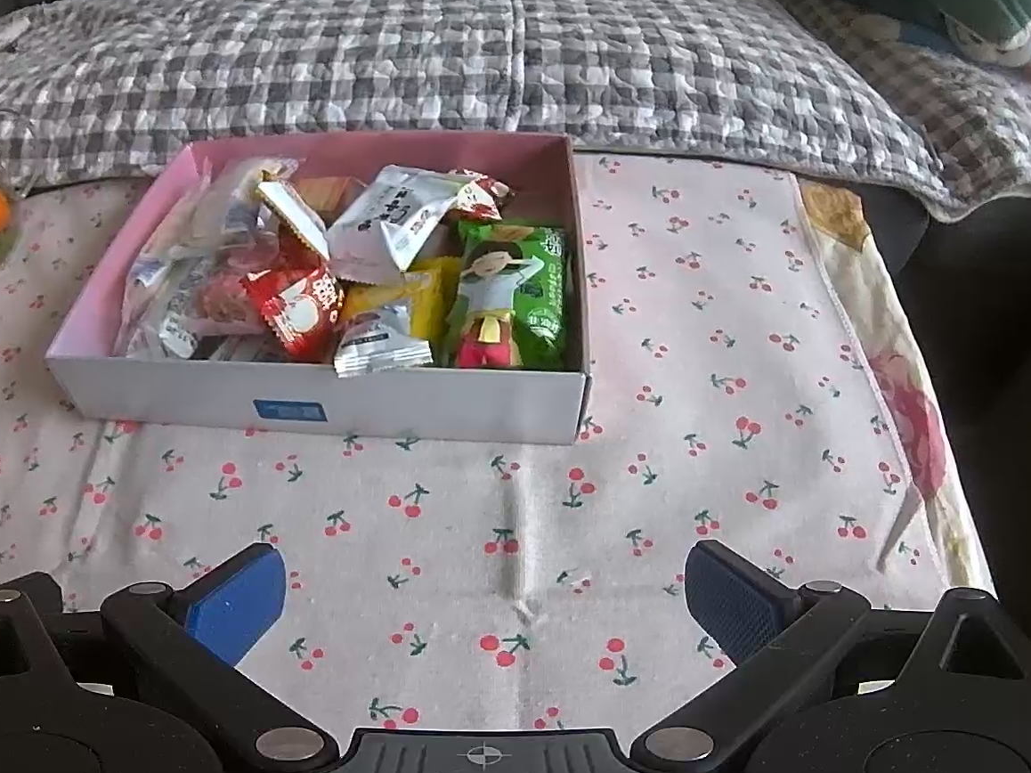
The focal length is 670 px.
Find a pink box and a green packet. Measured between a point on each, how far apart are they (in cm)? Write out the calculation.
Pink box: pixel (522, 406), depth ~ 26.8 cm
Green packet: pixel (507, 318), depth ~ 27.2 cm
Difference across the image ~ 3.6 cm
Depth difference = 27.2 - 26.8 = 0.4 cm
Straight-line distance = sqrt(difference across the image**2 + depth difference**2) = sqrt(3.6**2 + 0.4**2) = 3.6 cm
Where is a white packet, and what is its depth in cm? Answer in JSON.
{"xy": [374, 241], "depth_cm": 31.7}
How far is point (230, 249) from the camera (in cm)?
32.6
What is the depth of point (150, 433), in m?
0.290
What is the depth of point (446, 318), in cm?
30.9
